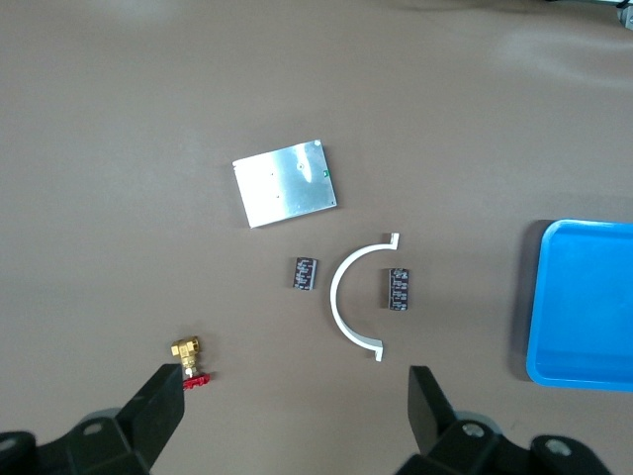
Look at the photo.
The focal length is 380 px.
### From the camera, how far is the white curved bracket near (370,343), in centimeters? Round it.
~59 cm.

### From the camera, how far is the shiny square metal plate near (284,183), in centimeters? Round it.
~55 cm.

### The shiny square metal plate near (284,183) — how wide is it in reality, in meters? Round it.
~0.13 m.

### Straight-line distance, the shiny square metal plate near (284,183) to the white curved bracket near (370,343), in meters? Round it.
~0.28 m.

